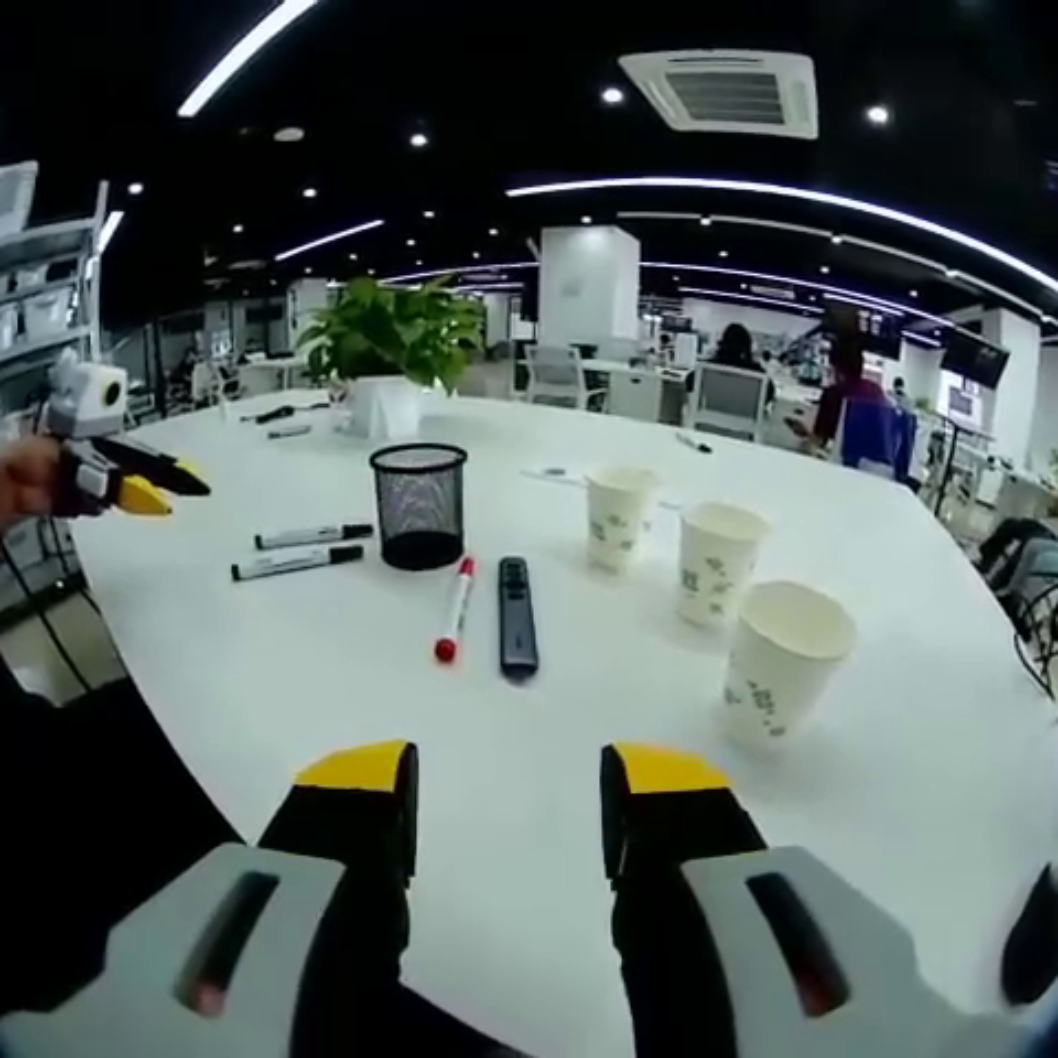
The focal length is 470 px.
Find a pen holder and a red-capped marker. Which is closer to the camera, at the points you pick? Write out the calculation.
Pen holder: pixel (417, 474), depth ≈ 38.2 cm
Red-capped marker: pixel (446, 649), depth ≈ 30.2 cm
Compare the depths: 30.2 < 38.2
Closer to the camera: red-capped marker
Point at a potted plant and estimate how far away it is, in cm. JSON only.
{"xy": [386, 340], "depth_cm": 78.2}
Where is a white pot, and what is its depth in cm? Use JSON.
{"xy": [382, 402], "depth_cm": 86.7}
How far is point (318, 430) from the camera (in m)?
1.02
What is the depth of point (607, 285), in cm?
453.0
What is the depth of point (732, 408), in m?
2.40
